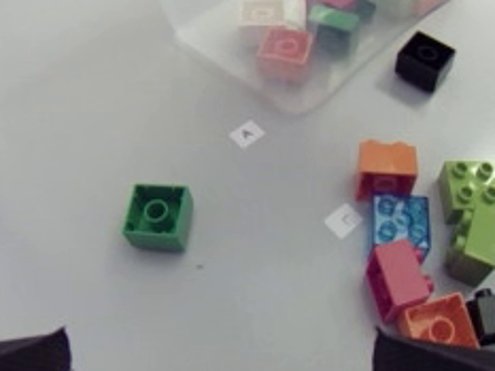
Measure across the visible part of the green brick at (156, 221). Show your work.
Actual size ≈ 3.7 cm
Edge pixels: (154, 250), (161, 184)
Size in pixels = √((161 - 154)² + (250 - 184)²) = 66 px
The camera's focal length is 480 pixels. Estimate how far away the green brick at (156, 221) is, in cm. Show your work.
Distance = focal length · actual size / size in pixels = 480 · 3.7 / 66 = 26.9 cm
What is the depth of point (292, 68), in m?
0.260
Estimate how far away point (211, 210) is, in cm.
28.1
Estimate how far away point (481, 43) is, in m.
0.314
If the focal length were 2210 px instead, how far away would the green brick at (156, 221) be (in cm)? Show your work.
Distance = focal length · actual size / size in pixels = 2210 · 3.7 / 66 = 123.9 cm
